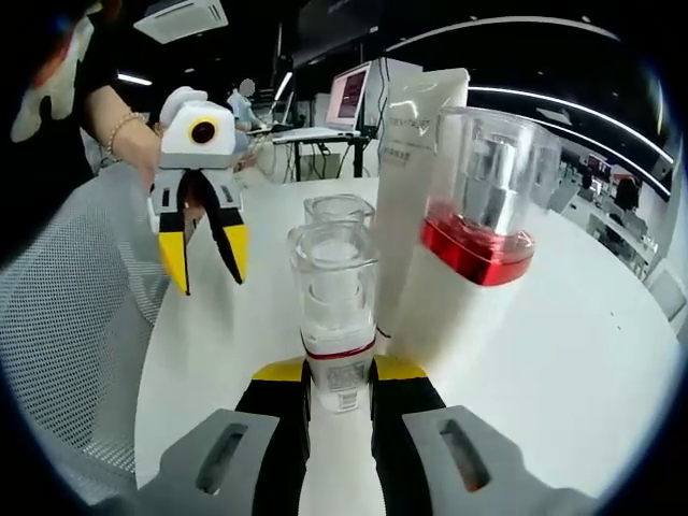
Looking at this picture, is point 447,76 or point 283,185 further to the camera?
point 283,185

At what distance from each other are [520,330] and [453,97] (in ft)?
0.75

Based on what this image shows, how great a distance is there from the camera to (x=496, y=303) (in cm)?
6.1

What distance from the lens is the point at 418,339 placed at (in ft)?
0.29

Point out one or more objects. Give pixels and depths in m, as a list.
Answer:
- tube [414,204]: 0.098 m
- monitor [349,95]: 0.618 m

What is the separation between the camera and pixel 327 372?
0.09 meters

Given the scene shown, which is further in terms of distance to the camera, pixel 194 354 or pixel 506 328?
pixel 506 328

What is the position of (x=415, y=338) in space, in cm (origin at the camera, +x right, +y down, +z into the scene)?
(3.2, 3.4, 9.0)

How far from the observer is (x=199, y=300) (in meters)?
0.21

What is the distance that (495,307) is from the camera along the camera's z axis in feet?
0.20

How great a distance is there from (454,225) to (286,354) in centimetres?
15.5

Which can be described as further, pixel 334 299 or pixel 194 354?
pixel 194 354

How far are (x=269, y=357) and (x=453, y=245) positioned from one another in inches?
6.20

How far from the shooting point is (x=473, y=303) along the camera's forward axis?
6.1 centimetres

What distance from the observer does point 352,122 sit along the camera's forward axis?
2.002 ft

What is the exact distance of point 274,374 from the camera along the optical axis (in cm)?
8.6

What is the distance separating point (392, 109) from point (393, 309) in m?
0.11

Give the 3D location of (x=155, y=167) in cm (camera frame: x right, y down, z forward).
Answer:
(-17.9, -8.9, 15.2)
